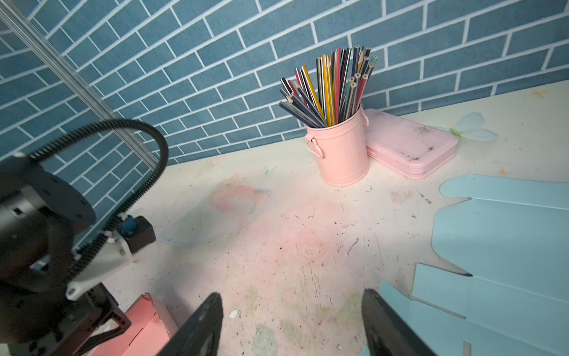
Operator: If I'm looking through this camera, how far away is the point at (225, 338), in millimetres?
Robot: 262
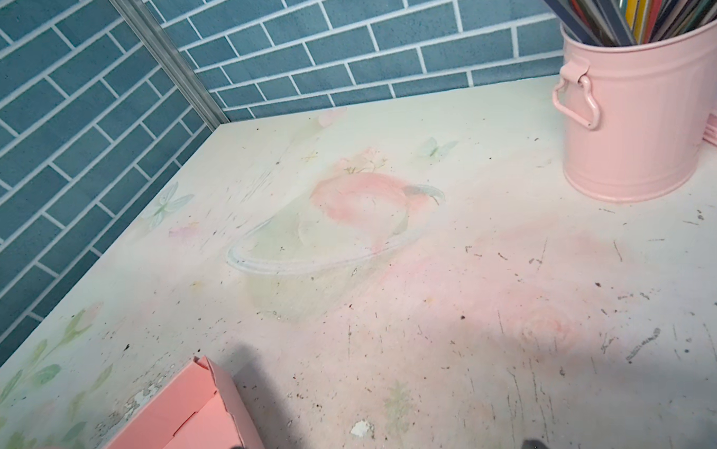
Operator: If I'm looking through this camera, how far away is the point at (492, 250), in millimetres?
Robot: 295
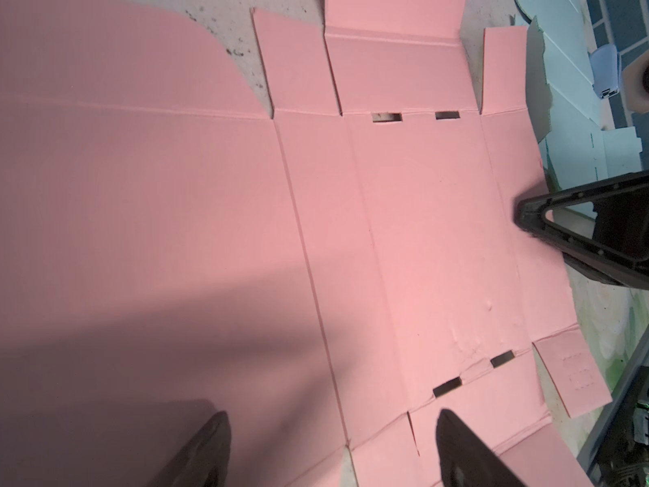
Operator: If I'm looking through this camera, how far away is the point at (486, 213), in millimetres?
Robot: 189
